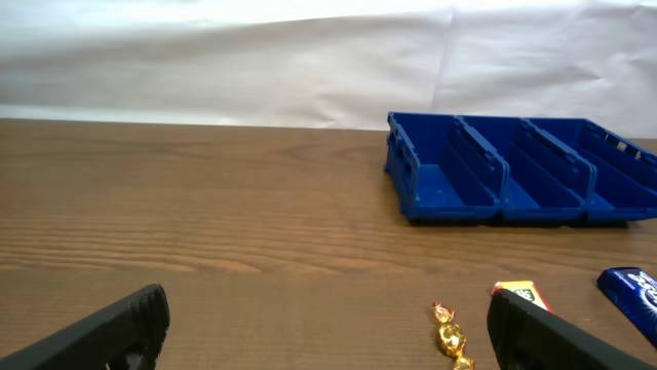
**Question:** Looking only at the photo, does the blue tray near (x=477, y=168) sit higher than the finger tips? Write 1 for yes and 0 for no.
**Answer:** 1.

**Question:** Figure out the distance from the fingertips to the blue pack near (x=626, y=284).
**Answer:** 33.7 cm from the fingertips.

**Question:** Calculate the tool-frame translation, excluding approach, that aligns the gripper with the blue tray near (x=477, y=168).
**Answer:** Shift 16.8 cm to the right and 8.5 cm down.

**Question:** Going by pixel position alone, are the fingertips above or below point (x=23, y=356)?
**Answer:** The fingertips appear above point (x=23, y=356) in the picture.

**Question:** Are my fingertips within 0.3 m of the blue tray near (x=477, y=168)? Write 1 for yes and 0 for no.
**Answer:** 0

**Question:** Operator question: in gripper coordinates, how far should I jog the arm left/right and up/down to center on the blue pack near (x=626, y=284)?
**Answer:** In the gripper's own frame, pointing the fingers straight at the blue pack near (x=626, y=284) calls for a shift of 25.9 cm to the right and 13.3 cm down.

